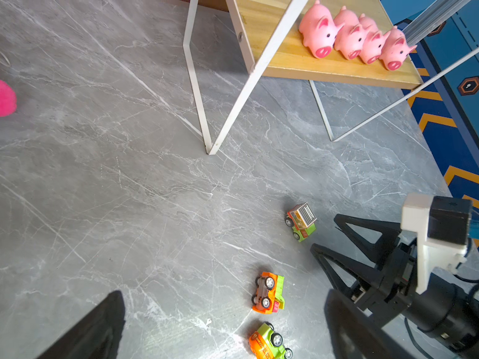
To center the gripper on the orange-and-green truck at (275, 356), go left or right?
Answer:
right
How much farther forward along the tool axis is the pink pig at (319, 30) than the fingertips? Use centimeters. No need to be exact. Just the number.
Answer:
18
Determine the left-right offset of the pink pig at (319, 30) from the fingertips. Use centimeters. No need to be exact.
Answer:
right by 9
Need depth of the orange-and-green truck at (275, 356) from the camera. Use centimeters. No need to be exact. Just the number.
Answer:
25
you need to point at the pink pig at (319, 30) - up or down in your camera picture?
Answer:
up
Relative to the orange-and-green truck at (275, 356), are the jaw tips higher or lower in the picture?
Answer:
higher
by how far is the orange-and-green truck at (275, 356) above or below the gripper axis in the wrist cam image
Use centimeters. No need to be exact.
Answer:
down by 20
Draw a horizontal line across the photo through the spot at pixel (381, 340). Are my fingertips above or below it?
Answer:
above
